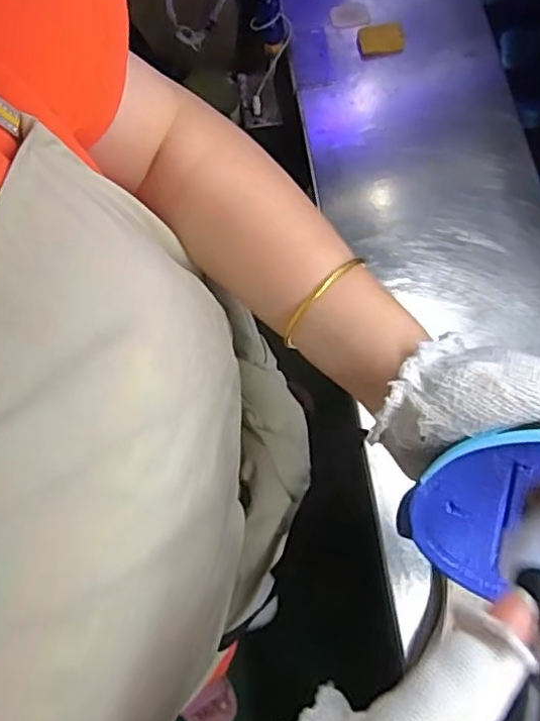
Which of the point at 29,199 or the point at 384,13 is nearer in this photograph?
the point at 29,199

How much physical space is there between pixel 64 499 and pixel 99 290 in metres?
0.073

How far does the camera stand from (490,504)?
285 mm

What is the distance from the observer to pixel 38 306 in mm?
200

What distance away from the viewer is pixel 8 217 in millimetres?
196

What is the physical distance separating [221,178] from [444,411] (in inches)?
6.32

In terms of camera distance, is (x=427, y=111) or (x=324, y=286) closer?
(x=324, y=286)

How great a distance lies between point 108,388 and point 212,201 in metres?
0.139

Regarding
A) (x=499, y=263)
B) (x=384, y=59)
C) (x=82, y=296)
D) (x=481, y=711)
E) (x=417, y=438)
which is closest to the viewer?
(x=481, y=711)

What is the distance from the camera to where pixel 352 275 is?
0.319 meters

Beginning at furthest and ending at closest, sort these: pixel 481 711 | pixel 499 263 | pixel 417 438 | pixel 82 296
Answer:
pixel 499 263 > pixel 417 438 > pixel 82 296 > pixel 481 711

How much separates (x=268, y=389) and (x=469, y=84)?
48.7cm

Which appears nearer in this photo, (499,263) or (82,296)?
(82,296)

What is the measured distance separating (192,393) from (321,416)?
0.416 metres

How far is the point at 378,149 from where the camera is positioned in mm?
694

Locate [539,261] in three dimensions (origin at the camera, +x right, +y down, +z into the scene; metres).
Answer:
(0.278, -0.106, 0.645)

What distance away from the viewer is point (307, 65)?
2.368 ft

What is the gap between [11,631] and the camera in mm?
202

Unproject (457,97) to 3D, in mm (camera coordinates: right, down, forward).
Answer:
(220, -310, 709)

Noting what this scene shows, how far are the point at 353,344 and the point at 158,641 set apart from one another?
0.157m

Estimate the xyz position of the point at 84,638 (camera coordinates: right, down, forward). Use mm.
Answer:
(-64, 94, 224)

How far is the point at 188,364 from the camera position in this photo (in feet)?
0.901

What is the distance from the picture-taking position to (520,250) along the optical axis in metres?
0.649
